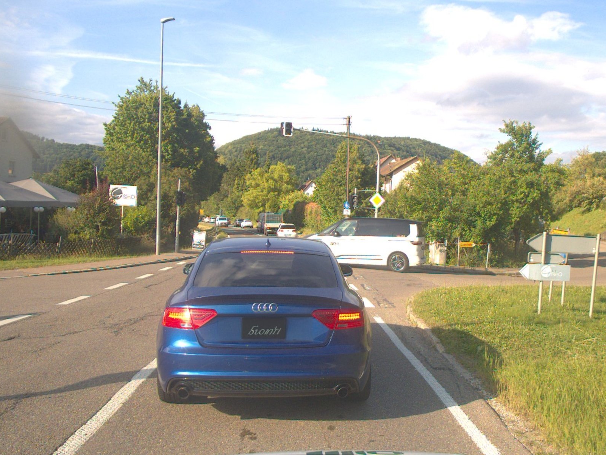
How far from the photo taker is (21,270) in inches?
813

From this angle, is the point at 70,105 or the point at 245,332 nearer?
the point at 245,332

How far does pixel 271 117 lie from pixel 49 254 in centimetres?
2649

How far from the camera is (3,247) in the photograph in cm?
2426

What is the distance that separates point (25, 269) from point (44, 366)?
15.9 m

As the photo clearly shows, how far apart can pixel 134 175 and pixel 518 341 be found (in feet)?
167

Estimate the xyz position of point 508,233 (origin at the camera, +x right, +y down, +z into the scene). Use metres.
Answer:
(10.26, 0.28, 30.20)

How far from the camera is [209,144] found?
2866 inches

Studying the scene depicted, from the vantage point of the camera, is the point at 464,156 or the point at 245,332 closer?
the point at 245,332

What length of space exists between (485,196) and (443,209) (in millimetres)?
2025

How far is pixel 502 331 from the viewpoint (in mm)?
8524

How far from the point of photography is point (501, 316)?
10189 mm

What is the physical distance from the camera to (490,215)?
2676cm

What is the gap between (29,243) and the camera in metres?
27.2

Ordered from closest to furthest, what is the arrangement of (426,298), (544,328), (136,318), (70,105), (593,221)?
(544,328), (136,318), (426,298), (70,105), (593,221)

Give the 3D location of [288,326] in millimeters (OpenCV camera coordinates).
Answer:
(-109, 706, 4594)

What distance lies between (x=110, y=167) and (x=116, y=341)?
49.7 metres

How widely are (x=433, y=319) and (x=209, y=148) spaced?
65292 millimetres

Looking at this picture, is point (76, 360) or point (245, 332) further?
point (76, 360)

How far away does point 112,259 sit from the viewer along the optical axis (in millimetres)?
24443

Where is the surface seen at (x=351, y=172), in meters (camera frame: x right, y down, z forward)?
(4.19, -4.53, 52.53)

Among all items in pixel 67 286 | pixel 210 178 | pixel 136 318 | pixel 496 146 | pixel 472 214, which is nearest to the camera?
pixel 136 318

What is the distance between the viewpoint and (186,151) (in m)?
69.1
